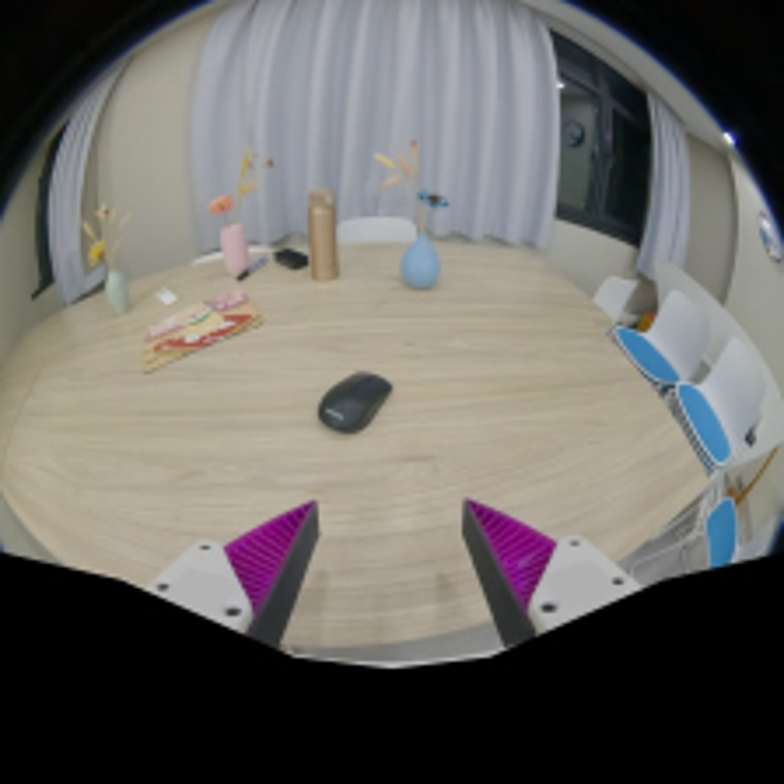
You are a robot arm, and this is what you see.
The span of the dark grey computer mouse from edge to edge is 6.0 cm.
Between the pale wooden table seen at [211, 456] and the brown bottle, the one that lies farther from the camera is the brown bottle.
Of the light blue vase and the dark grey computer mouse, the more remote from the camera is the light blue vase.
